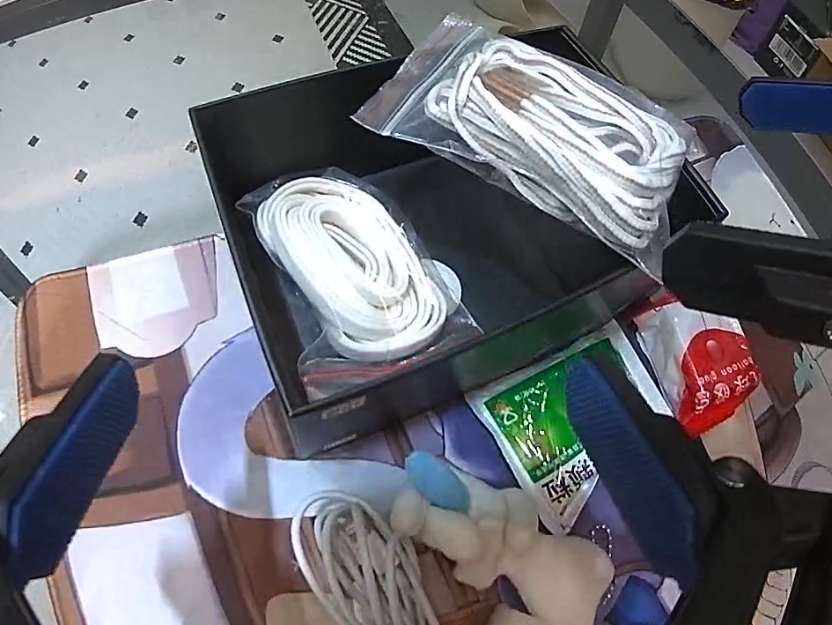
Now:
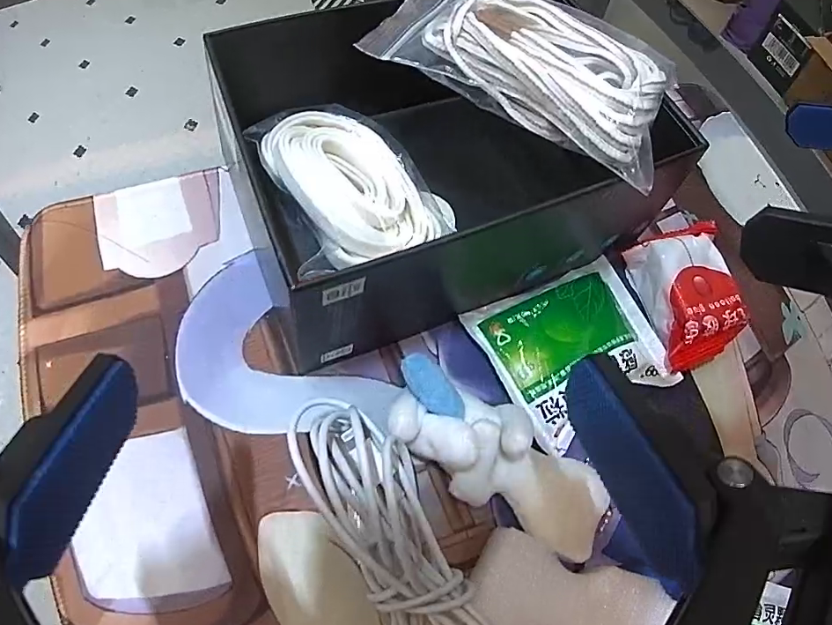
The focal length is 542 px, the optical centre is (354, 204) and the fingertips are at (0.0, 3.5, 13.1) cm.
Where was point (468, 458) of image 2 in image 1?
[473, 554]
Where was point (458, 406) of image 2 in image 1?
[463, 498]
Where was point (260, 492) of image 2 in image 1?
[267, 573]
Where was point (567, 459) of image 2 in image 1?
[571, 537]
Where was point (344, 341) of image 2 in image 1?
[347, 433]
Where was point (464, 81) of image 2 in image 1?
[470, 157]
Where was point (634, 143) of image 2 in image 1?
[650, 227]
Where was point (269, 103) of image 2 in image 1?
[264, 169]
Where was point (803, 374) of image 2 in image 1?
[813, 425]
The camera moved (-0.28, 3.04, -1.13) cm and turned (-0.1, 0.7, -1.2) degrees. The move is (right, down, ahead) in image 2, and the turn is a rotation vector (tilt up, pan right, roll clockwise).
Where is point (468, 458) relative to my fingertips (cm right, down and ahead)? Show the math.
Same point in image 1: (473, 554)
Lens distortion: too large to triangulate
Depth ~ 15.1 cm
Right of the camera ~ 3.5 cm
Down from the camera ~ 7.8 cm
From the fingertips = (right, down, depth) - fingertips = (3.5, 7.8, 15.1) - (0.0, 3.5, 13.1) = (3.5, 4.3, 2.0) cm
Between the fingers? no
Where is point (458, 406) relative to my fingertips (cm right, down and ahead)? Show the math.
Same point in image 1: (463, 498)
Lens distortion: too large to triangulate
Depth ~ 17.1 cm
Right of the camera ~ 3.5 cm
Down from the camera ~ 6.8 cm
From the fingertips = (right, down, depth) - fingertips = (3.5, 6.8, 17.1) - (0.0, 3.5, 13.1) = (3.5, 3.3, 4.0) cm
Between the fingers? no
